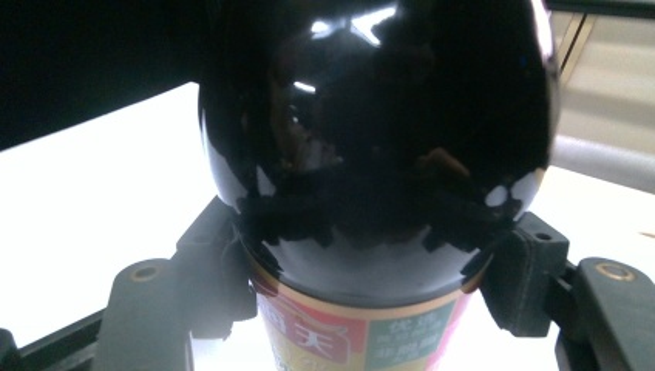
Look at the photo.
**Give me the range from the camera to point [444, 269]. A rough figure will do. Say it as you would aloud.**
Sixty-one millimetres.

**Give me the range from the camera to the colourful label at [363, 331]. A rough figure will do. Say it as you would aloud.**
Sixty-eight millimetres.

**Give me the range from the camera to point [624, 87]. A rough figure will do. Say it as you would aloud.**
One thousand eighty-eight millimetres.

